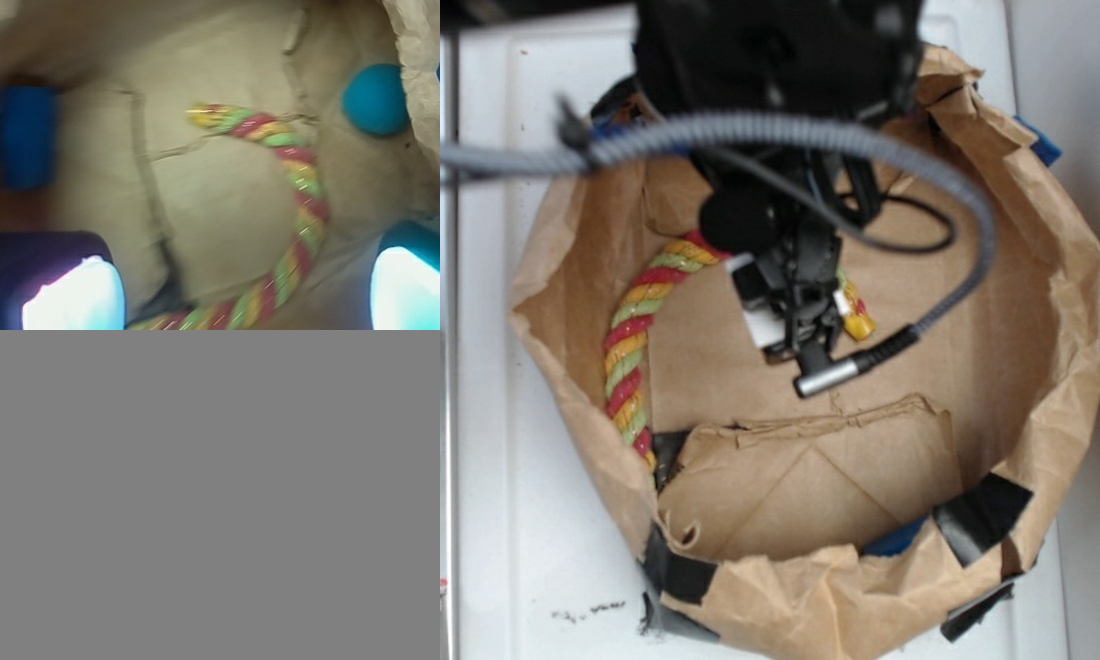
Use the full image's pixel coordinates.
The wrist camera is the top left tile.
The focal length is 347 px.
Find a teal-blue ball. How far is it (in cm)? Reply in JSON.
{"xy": [376, 99], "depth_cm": 18.7}
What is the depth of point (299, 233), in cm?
19.9
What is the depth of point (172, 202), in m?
0.21
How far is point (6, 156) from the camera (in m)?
0.19
